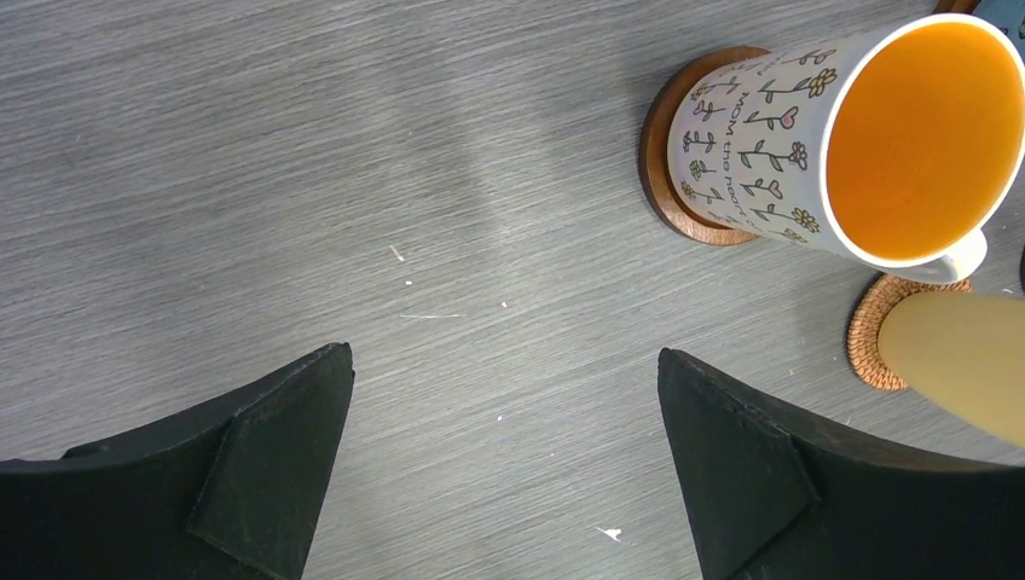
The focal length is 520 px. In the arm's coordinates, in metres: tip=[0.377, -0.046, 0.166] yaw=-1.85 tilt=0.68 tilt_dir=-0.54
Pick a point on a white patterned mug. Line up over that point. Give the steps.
White patterned mug: at (849, 138)
Where the gripper would land: (454, 267)
Error right in the picture: about 0.183 m
Error up in the picture: about 0.067 m
Picture right, in the arm's axes = (cos(yaw), sin(yaw)) = (cos(-1.85), sin(-1.85)) = (-0.276, -0.961)
Picture up, in the arm's axes = (-sin(yaw), cos(yaw)) = (0.961, -0.276)
Move = error right * picture right + error up * picture up = 0.183 * (-0.276, -0.961) + 0.067 * (0.961, -0.276) = (0.014, -0.194) m
Target = tip + move = (0.377, -0.046) + (0.014, -0.194) = (0.391, -0.240) m
Length of the move = sqrt(0.014^2 + (-0.194)^2) = 0.195 m
Lined up already (within 0.02 m)? 0.195 >= 0.02, so no
